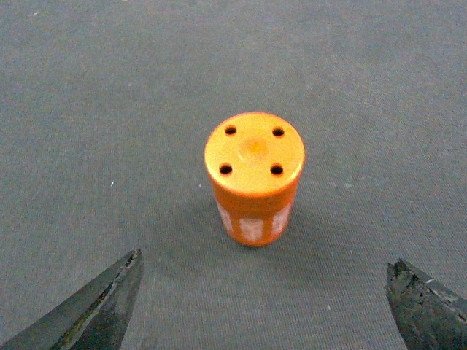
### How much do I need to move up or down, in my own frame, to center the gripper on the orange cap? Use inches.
up by 0.5

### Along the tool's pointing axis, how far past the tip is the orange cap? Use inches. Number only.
1.1

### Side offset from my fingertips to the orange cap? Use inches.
left by 0.1

